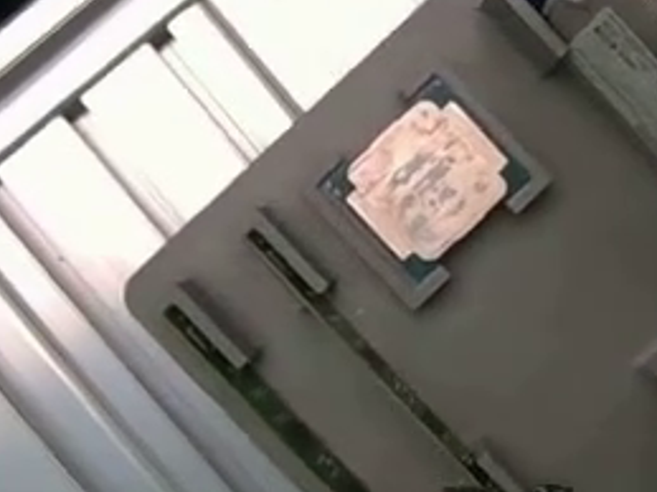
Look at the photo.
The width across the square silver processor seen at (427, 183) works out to 2 in.
